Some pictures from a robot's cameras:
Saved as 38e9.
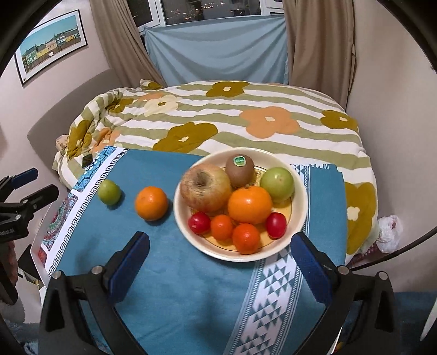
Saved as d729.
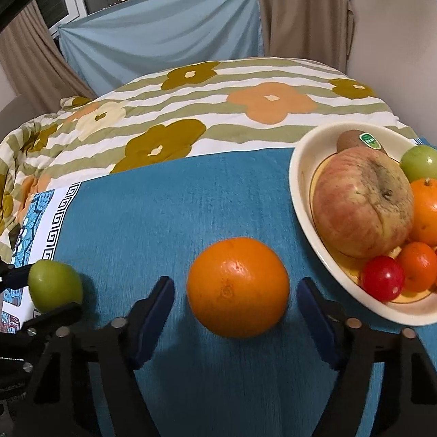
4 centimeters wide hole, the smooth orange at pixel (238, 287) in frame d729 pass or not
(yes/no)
No
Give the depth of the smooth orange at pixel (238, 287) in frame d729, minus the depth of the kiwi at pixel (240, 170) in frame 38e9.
-16.5 centimeters
